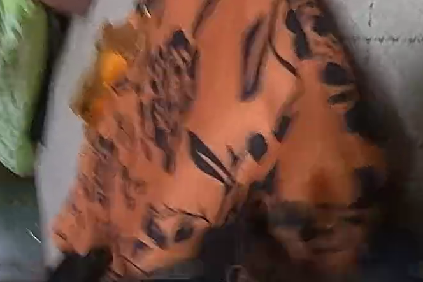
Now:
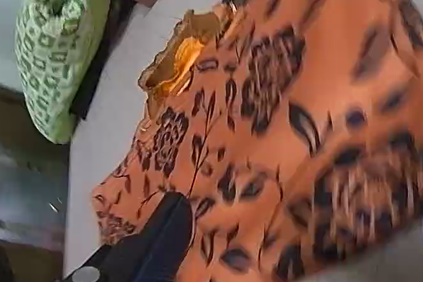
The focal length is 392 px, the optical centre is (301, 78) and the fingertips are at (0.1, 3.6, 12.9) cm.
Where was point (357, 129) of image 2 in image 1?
[260, 155]
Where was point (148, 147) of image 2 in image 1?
[90, 179]
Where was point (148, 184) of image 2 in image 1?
[96, 219]
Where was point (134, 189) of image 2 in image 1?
[87, 224]
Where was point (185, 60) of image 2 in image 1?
[113, 78]
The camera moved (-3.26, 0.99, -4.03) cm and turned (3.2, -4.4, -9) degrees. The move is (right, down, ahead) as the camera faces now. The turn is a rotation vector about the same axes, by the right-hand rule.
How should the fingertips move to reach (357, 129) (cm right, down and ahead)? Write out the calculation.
In image 1: (260, 155)
Lens distortion: small
Corrected for the turn = (260, 155) rotated by (-3.2, 4.4, 9) degrees = (277, 172)
Parallax in x = 277 - 357 = -80 px
Pixels from centre = 277 - 301 = -24 px
Depth = (focal length × move right - pixels from centre × move ahead) / parallax = (392 × (-3.26) - (-24) × (-4.03)) / (-80) = (-1277.92 - 96.72) / (-80) = -1374.64 / (-80) = 17.2 cm
Right of the camera = (x - centre x) × depth / focal length = (357 - 301) × 17.2 / 392 = 2.5 cm
Down from the camera = (y - centre y) × depth / focal length = (129 - 78) × 17.2 / 392 = 2.2 cm
Offset = (right, down, depth) - fingertips = (2.5, 2.2, 17.2) - (0.1, 3.6, 12.9) = (2.4, -1.4, 4.3) cm
Between the fingers? no
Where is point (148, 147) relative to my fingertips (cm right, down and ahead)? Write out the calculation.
In image 1: (90, 179)
Lens distortion: too large to triangulate
Estimated depth ≈ 34.9 cm
Right of the camera ≈ -14.6 cm
Down from the camera ≈ 6.6 cm
Offset = (right, down, depth) - fingertips = (-14.6, 6.6, 34.9) - (0.1, 3.6, 12.9) = (-14.7, 3.0, 22.0) cm
Between the fingers? no
